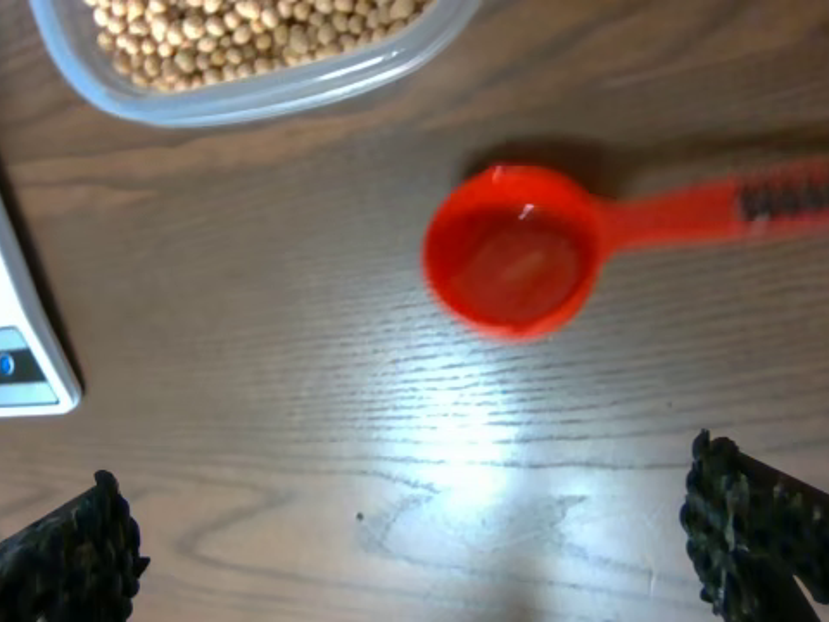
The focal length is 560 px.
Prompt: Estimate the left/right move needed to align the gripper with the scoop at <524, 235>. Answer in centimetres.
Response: My estimate is 5.3 cm right.

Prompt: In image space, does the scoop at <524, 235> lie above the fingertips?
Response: Yes.

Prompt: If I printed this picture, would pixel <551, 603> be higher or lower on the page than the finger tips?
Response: Pixel <551, 603> is lower in the picture.

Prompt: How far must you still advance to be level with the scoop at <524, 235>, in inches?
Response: Roughly 5.8 in ahead of the tips.

